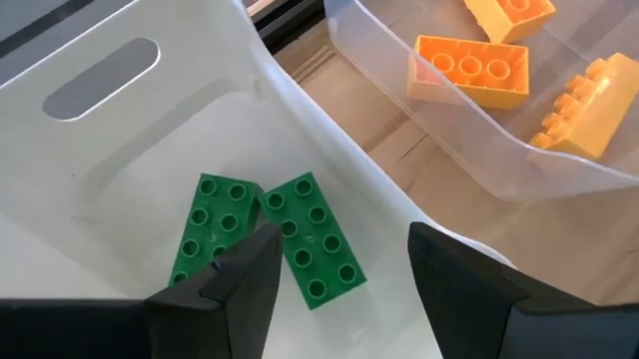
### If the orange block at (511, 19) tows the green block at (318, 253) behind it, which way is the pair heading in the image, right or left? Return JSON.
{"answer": "right"}

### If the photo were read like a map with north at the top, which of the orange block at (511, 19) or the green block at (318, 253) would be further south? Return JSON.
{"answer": "the green block"}

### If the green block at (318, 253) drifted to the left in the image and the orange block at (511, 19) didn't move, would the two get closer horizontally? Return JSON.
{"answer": "no"}

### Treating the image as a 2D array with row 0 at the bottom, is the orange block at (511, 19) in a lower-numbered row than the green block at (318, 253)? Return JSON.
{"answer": "no"}

